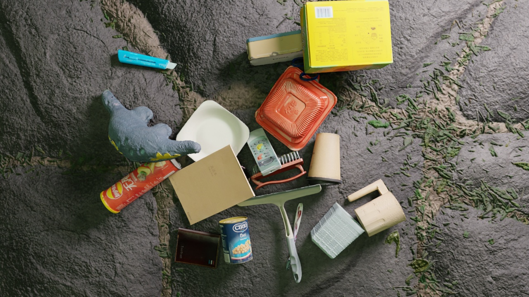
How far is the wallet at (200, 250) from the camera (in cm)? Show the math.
Edge pixels: (176, 244), (218, 251)
Physical size across the view ≈ 11.7 cm
Apparent size = √((218 - 176)² + (251 - 244)²) = 43 px
Focal length ≈ 380 px
Depth = focal length · physical size / apparent size = 380 · 11.7 / 43 = 103.4 cm
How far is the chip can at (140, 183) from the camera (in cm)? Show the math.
Edge pixels: (106, 207), (175, 159)
Physical size across the view ≈ 22.7 cm
Apparent size = √((175 - 106)² + (207 - 159)²) = 84 px
Depth = focal length · physical size / apparent size = 380 · 22.7 / 84 = 102.7 cm
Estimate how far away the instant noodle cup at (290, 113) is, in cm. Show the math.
Edge pixels: (315, 80), (274, 136)
Physical size across the view ≈ 18.3 cm
Apparent size = √((315 - 274)² + (136 - 80)²) = 69 px
Depth = focal length · physical size / apparent size = 380 · 18.3 / 69 = 100.8 cm
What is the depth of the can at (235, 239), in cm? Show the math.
Edge pixels: (232, 217), (239, 263)
Physical size across the view ≈ 12.4 cm
Apparent size = √((239 - 232)² + (263 - 217)²) = 47 px
Depth = focal length · physical size / apparent size = 380 · 12.4 / 47 = 100.3 cm
